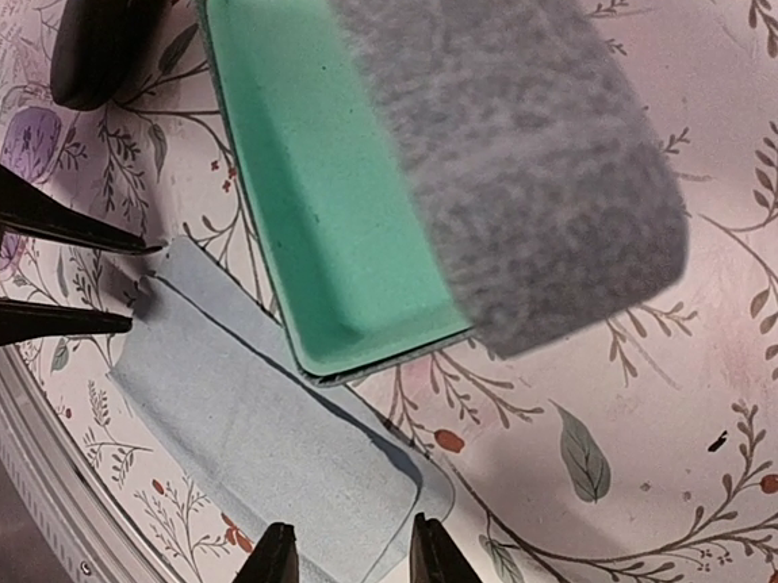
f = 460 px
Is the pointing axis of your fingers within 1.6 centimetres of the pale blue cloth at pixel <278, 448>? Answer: No
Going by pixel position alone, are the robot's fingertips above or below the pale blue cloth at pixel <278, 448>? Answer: Below.
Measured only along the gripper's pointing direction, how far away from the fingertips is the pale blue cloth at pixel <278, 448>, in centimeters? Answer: Approx. 4.8 centimetres.
